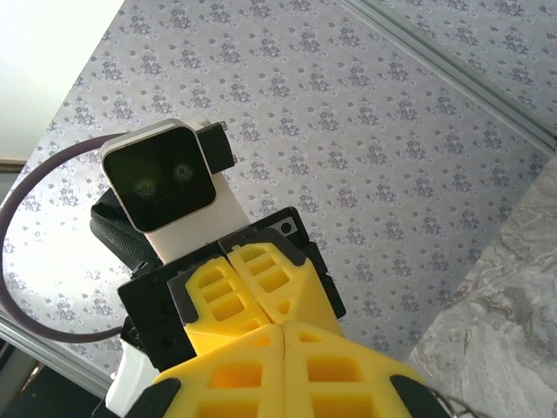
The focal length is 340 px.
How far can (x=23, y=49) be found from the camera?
69.10 inches

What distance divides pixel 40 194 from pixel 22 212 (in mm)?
61

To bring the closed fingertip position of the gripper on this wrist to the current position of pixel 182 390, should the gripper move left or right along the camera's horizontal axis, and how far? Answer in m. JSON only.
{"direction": "left", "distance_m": 0.018}

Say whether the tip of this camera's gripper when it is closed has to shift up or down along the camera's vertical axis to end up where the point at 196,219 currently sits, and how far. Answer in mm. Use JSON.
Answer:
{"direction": "up", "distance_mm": 31}

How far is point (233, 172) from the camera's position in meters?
0.76

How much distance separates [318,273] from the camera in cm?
18.5

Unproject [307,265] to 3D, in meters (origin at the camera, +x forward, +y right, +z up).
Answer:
(0.128, 0.010, -0.021)

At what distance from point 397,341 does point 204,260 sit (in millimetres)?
757

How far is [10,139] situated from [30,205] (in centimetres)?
172.9

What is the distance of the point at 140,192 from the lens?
152mm

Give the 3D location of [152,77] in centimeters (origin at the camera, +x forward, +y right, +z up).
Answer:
(73.8, -27.7, 28.9)

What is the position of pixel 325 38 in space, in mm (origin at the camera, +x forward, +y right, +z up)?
(734, 99, 370)

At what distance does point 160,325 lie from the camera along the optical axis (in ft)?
0.53

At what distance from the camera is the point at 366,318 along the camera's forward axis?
2.572 ft

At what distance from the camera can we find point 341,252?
77.1cm

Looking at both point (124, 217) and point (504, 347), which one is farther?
point (504, 347)

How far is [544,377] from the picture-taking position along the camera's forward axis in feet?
1.47

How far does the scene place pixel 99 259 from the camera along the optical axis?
771mm

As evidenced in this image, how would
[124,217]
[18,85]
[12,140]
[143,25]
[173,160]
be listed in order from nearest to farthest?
[173,160], [124,217], [143,25], [18,85], [12,140]

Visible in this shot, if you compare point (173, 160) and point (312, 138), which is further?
point (312, 138)

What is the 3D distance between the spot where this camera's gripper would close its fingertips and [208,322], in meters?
0.03

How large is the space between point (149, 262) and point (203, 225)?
89 mm

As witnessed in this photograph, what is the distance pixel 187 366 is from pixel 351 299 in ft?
2.48

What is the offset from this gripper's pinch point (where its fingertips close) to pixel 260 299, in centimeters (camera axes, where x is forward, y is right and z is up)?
(2.4, -0.8, 0.4)

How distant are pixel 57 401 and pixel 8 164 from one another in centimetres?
196.0

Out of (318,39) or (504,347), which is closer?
(504,347)

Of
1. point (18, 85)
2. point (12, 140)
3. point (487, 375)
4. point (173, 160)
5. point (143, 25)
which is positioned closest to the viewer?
point (173, 160)
